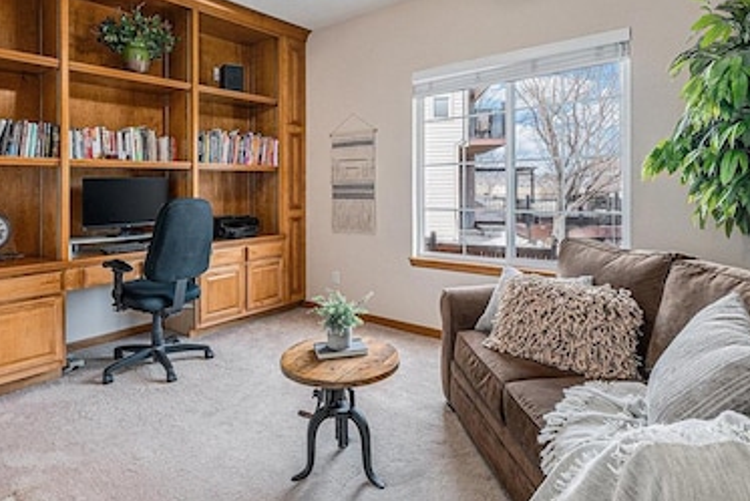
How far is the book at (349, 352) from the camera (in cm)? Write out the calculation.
Edges: (313, 351), (368, 346)
Physical size: about 22.9 cm
Apparent size = sqrt((368 - 313)^2 + (351 - 346)^2) = 55 px
Focal length: about 530 px
Depth = focal length * physical size / apparent size = 530 * 22.9 / 55 = 220.7 cm
